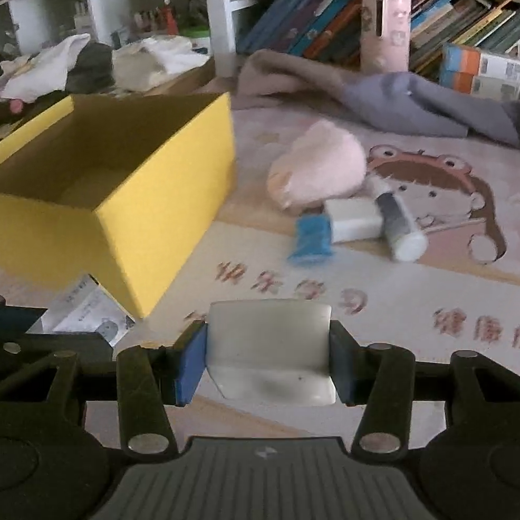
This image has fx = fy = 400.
Looking at the pink plush toy at (325, 164), how wide is it? A rough figure will do. Tell me briefly. Answer: Just about 3 inches.
How long is it, the pink plush toy at (325, 164)? A rough figure will do. Tell me briefly. Answer: Approximately 4 inches.
From this vantage point, how far off is the pink plush toy at (325, 164)? A rough figure will do. Tell me briefly. Answer: 15 inches from the camera.
Which sits further from the lens, the cardboard box at (70, 221) or the small white block at (354, 219)? Answer in a sentence. Answer: The small white block is further away.
